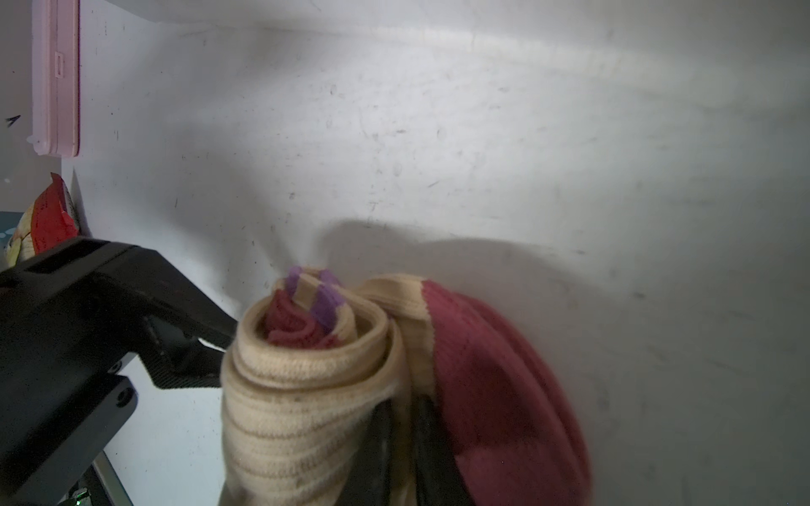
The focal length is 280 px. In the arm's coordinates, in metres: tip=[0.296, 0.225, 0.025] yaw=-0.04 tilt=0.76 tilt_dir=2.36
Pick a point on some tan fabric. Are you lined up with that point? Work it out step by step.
Tan fabric: pixel (299, 397)
Going straight down, the gripper lands at: (399, 411)
Error right in the image ≈ -0.011 m
Error up in the image ≈ 0.013 m
Image right, in the arm's axes = (cos(yaw), sin(yaw)) = (cos(-0.04), sin(-0.04)) = (0.999, -0.040)
Image up, in the arm's axes = (-sin(yaw), cos(yaw)) = (0.040, 0.999)
Move = error right × image right + error up × image up = -0.011 × (0.999, -0.040) + 0.013 × (0.040, 0.999) = (-0.010, 0.013) m
New position = tip + move = (0.296, 0.225) + (-0.010, 0.013) = (0.286, 0.238) m
Distance to move = √((-0.010)² + 0.013²) = 0.016 m
Lined up (within 0.02 m)? 0.016 < 0.02, so yes
